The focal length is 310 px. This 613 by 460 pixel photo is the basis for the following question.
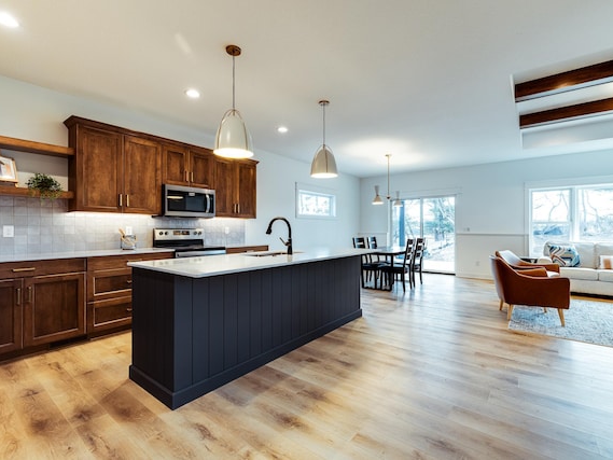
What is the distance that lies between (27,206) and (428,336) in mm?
4390

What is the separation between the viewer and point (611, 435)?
170 cm

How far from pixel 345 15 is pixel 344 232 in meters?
6.40

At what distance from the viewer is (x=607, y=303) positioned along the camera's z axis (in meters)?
4.63

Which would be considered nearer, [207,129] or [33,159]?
[33,159]

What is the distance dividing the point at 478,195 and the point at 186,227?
21.0 ft

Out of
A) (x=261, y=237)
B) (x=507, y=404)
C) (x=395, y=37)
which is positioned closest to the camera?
(x=507, y=404)

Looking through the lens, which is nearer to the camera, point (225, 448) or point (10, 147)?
point (225, 448)

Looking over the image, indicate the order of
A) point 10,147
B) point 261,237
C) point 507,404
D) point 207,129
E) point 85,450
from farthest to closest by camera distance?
point 261,237, point 207,129, point 10,147, point 507,404, point 85,450

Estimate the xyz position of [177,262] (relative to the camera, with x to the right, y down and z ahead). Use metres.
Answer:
(-1.04, 0.26, 2.50)

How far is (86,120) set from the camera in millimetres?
3282

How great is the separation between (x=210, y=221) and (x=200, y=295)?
291 cm

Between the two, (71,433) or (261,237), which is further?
(261,237)

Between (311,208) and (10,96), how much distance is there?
5.18 m

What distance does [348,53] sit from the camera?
2.61 meters

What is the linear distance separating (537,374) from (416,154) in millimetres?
4567

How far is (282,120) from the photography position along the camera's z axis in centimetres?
421

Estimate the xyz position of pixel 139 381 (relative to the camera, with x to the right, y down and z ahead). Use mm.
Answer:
(-1223, 1113, 2274)

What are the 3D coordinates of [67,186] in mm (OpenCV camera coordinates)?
(-2664, -480, 3462)

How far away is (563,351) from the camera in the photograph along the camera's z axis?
2.86 m

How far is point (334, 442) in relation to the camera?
167cm

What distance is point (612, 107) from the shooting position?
13.4 feet

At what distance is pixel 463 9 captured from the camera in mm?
2072
